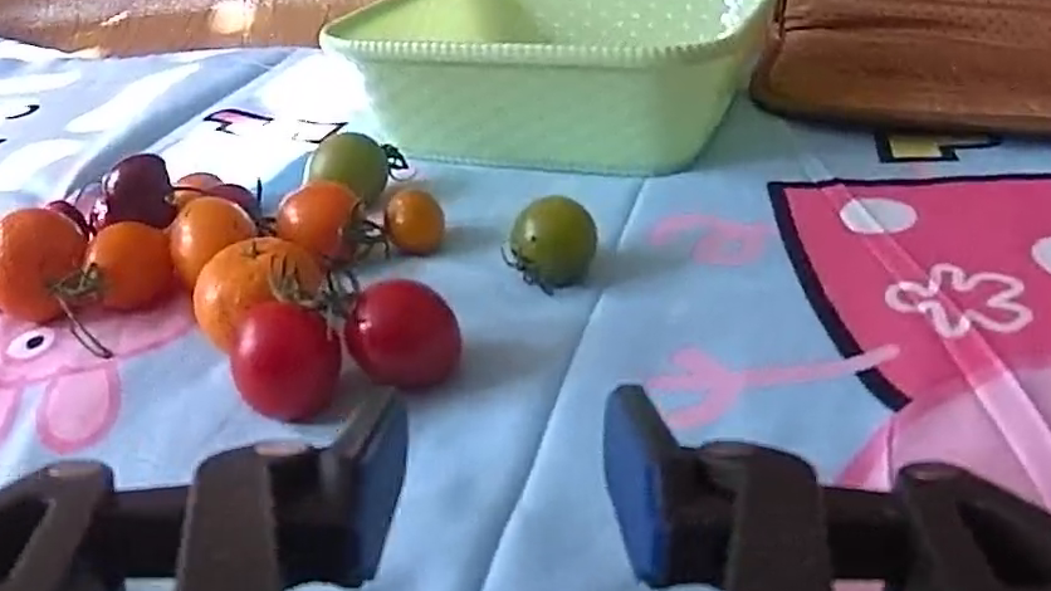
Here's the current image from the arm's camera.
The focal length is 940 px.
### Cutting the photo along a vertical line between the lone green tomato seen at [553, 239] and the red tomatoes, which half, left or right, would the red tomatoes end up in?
left

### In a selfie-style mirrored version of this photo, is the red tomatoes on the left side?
no

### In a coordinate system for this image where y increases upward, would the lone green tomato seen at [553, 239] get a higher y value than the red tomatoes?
yes

